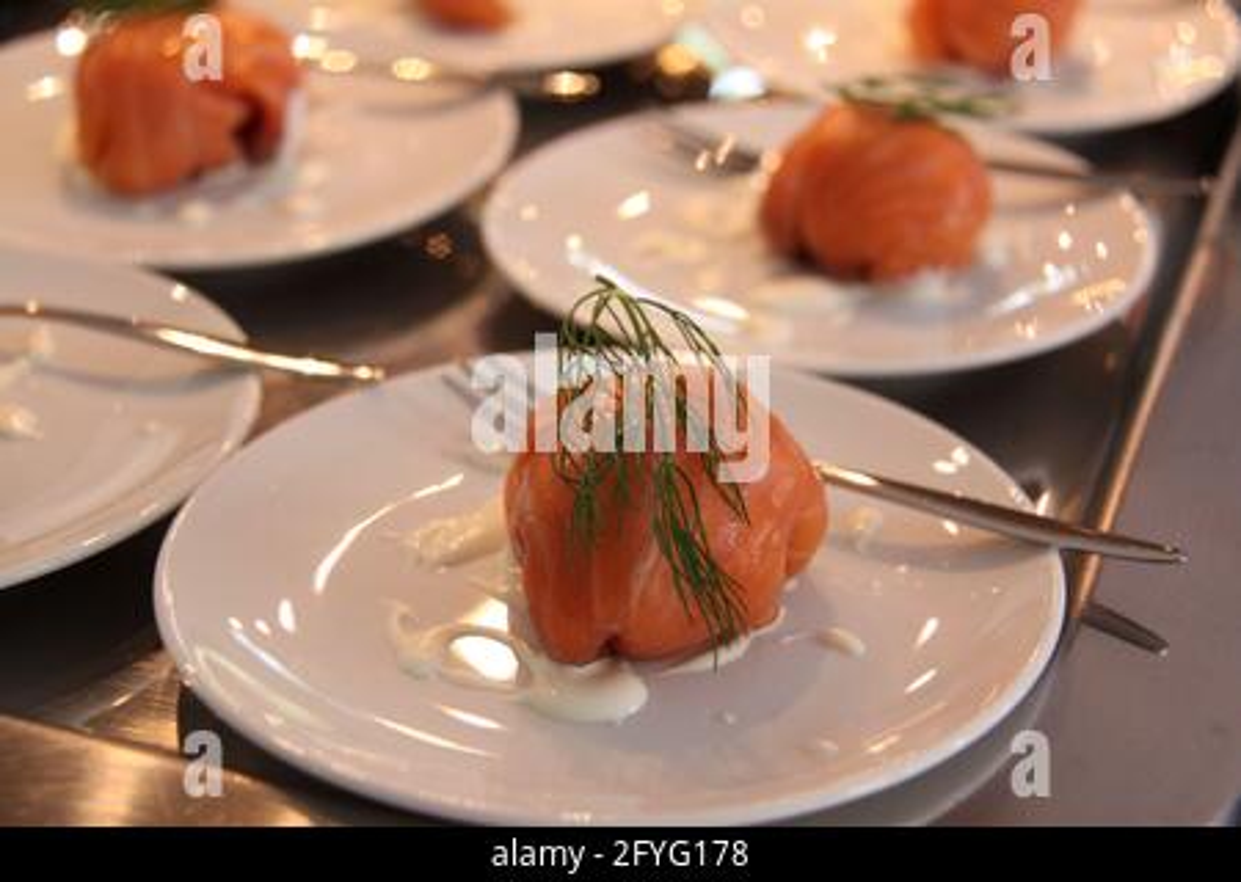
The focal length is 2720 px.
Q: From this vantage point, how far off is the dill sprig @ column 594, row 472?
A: 0.613 m
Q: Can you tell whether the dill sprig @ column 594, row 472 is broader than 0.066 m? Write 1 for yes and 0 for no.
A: 0
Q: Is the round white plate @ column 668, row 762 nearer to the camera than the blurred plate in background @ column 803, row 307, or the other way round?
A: the round white plate
